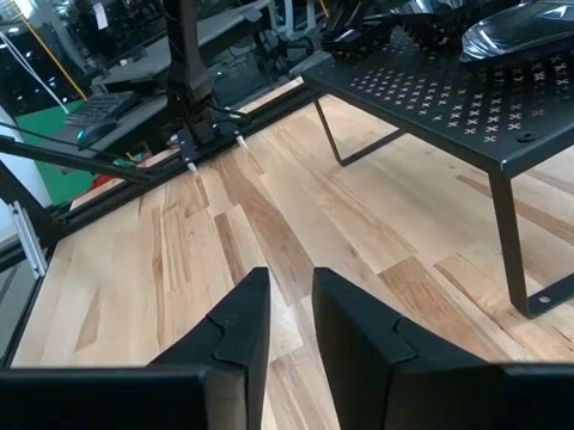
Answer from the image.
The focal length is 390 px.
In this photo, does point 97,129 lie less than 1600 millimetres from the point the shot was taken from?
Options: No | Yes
Yes
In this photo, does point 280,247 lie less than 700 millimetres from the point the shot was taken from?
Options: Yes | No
Yes
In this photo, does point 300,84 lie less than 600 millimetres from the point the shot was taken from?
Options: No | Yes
No
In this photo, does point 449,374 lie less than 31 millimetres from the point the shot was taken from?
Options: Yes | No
No
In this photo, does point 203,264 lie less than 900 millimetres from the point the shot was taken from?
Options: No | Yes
Yes
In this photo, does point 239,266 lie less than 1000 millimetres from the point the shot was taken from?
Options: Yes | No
Yes
